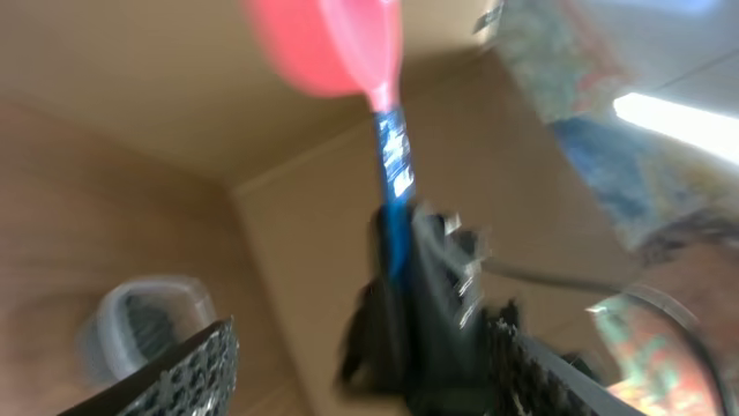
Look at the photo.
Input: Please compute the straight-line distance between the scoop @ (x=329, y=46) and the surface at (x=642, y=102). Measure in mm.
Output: 2849 mm
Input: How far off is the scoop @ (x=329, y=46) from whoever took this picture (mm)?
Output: 133 mm
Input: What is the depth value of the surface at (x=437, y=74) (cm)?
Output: 98.7 cm
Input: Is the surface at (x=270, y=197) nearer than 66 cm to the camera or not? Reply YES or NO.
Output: NO
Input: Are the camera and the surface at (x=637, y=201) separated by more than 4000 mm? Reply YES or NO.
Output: NO
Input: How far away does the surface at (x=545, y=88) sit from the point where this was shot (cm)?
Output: 254.4 cm
